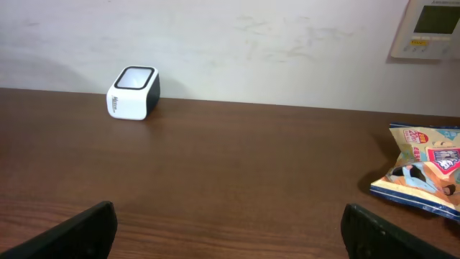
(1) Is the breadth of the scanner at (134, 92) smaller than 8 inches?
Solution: Yes
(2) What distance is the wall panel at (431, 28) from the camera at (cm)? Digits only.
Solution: 51.6
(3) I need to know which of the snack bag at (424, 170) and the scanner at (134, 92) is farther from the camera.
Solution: scanner
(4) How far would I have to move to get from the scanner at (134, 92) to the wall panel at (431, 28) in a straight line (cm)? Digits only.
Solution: 67.1
